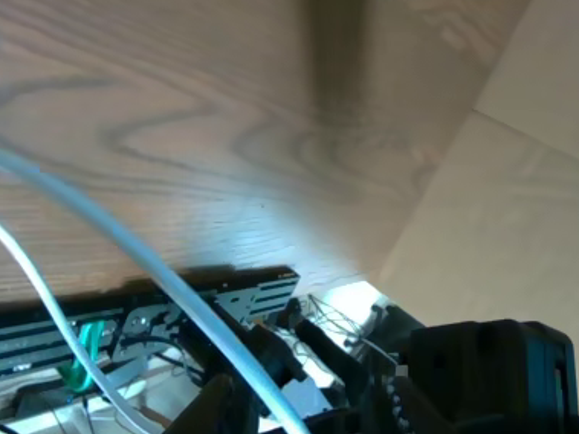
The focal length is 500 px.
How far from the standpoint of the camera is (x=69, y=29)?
33.2cm

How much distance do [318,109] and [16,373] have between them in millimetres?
401

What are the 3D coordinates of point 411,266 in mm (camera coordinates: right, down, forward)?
(249, 101, 997)

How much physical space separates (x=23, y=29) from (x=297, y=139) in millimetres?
320

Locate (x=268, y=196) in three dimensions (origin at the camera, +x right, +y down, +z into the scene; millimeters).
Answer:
(-25, -24, 597)

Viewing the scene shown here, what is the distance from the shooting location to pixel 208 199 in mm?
522

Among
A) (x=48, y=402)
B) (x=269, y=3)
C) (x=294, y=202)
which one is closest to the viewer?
(x=269, y=3)

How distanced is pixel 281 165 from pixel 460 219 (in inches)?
19.51

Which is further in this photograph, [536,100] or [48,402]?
[536,100]

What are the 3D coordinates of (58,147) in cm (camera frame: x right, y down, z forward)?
(-16.8, -5.1, 37.1)

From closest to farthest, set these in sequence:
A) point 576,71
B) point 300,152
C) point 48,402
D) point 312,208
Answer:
point 48,402 → point 300,152 → point 312,208 → point 576,71

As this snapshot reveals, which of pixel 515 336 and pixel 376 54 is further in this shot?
pixel 376 54

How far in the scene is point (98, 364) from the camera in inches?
19.31

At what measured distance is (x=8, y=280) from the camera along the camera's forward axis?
1.310 ft

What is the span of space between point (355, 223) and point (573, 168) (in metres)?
0.388

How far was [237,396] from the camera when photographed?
8.9cm

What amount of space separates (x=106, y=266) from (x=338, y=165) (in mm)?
338

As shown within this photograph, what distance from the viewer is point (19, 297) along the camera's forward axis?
1.363 ft

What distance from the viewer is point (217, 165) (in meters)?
0.504

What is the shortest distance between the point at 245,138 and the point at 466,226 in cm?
57.6

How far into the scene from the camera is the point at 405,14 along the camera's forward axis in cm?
60.3

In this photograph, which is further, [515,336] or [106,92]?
[106,92]

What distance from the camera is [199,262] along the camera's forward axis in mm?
567
